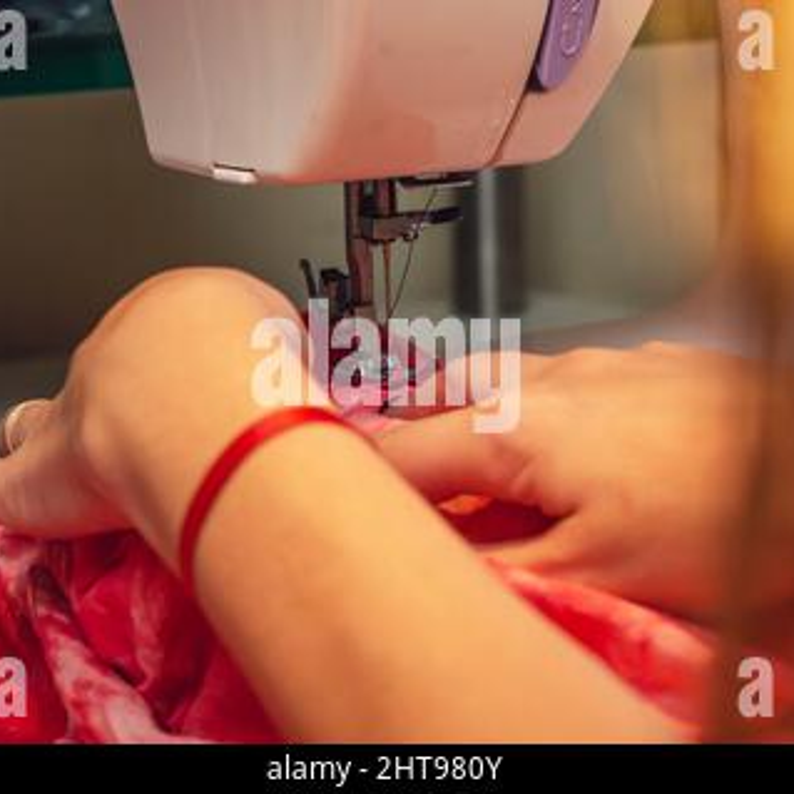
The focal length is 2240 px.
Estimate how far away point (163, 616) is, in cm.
78.2
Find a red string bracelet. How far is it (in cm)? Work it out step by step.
Location: (235, 464)
Endpoints: (180, 571), (302, 406)
Apparent size = √((302 - 180)² + (571 - 406)²) = 205 px
Real size ≈ 5.8 cm
Depth = focal length × real size / apparent size = 2240 × 5.8 / 205 = 63.4 cm
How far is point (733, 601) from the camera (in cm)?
45.6
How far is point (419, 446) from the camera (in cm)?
77.5
